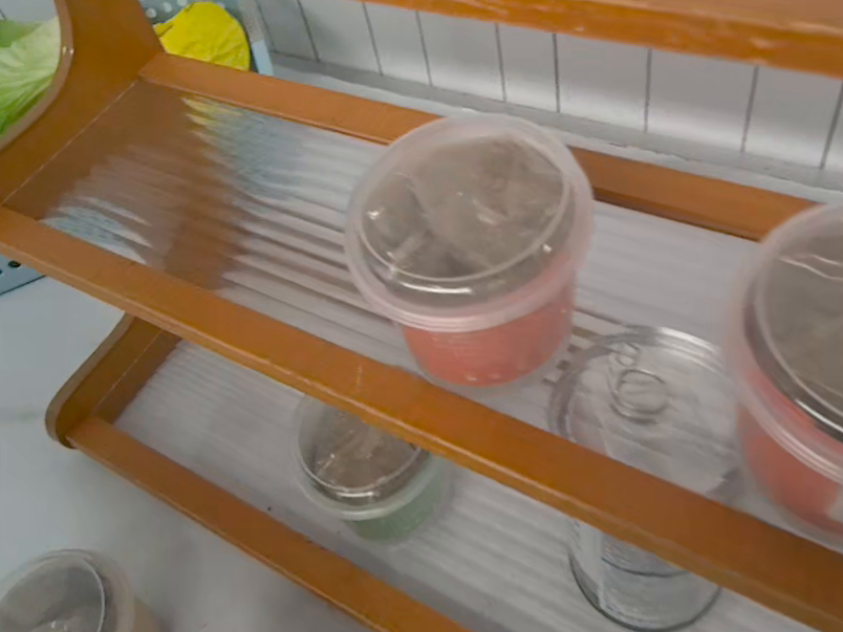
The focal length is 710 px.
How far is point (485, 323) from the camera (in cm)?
20.7
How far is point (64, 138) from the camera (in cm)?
38.3
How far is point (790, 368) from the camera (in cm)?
17.3
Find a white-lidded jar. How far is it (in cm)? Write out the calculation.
Pixel: (473, 203)
Endpoints: (346, 222), (577, 271)
Apparent span = √((577 − 346)² + (271 − 222)²) = 236 px
Actual span ≈ 7.6 cm
Depth = focal length × actual span ÷ apparent span = 710 × 7.6 ÷ 236 = 22.9 cm
